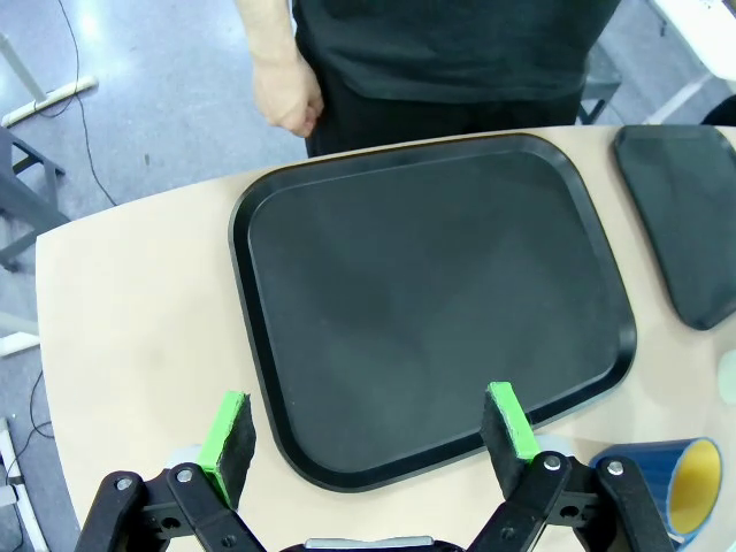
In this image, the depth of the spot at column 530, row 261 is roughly three hundred sixty-four millimetres.
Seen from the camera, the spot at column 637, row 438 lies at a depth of three hundred thirty-nine millimetres.
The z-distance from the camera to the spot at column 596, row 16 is three hundred eighteen millimetres.
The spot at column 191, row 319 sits three hundred twelve millimetres from the camera.
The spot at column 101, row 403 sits two hundred eighty-three millimetres from the camera.
